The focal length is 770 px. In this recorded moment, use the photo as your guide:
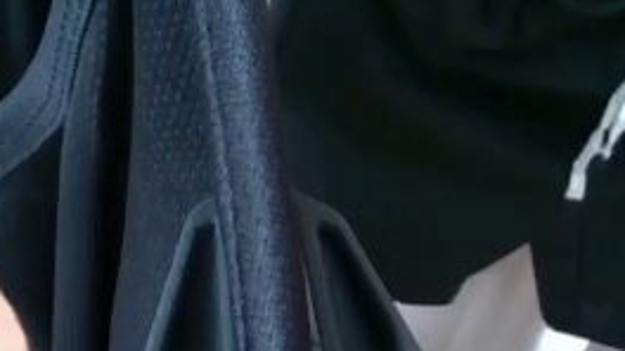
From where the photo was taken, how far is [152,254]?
138 mm

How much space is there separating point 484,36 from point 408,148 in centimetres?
11.8

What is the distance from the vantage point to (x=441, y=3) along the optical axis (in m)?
0.52

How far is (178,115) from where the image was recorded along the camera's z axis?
0.408ft

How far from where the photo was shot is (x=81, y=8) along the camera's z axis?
0.448 ft

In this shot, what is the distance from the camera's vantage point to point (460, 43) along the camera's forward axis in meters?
0.54

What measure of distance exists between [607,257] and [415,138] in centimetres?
19.0

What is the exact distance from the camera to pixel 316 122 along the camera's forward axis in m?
0.63

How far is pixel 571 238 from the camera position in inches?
25.49

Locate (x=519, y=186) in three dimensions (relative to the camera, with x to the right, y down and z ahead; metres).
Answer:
(0.157, 0.010, 0.619)

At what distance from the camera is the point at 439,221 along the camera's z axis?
67.3 centimetres

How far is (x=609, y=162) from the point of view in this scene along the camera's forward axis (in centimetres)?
57.1

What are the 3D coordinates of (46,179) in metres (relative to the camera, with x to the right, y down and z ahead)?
(-0.059, 0.001, 0.161)

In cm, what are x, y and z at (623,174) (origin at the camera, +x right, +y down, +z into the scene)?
(22.0, 0.1, 58.4)
